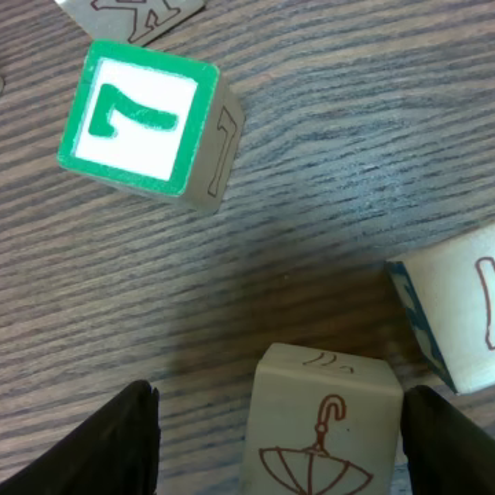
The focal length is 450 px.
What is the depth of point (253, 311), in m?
0.120
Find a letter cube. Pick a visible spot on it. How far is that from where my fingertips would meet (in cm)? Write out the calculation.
Where the fingertips would meet: at (290, 409), depth: about 9.5 cm
Letter cube: at (156, 117), depth: about 9.3 cm
Ahead = object depth - fingertip depth = 9.3 - 9.5 = -0.2 cm
Right of the fingertips: about -2.8 cm
Down from the fingertips: about -6.2 cm
Straight-line distance = sqrt(ahead^2 + right^2 + down^2) = sqrt((-0.2)^2 + (-2.8)^2 + (-6.2)^2) = 6.8 cm
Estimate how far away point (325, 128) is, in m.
0.121
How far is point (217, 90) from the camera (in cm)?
9.4
